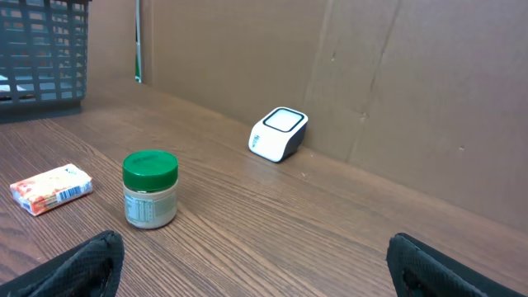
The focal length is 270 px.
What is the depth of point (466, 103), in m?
0.483
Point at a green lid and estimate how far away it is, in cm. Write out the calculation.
Pixel: (149, 165)
Opposite edges: (123, 171), (177, 171)
Apparent span = 177 − 123 = 54 px
Actual span ≈ 6.2 cm
Depth = focal length × actual span ÷ apparent span = 270 × 6.2 ÷ 54 = 31.0 cm
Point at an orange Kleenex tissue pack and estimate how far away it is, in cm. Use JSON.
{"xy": [55, 186], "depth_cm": 35.4}
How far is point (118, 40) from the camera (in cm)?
100.6
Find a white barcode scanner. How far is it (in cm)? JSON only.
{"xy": [279, 130], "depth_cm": 57.4}
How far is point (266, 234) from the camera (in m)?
0.372
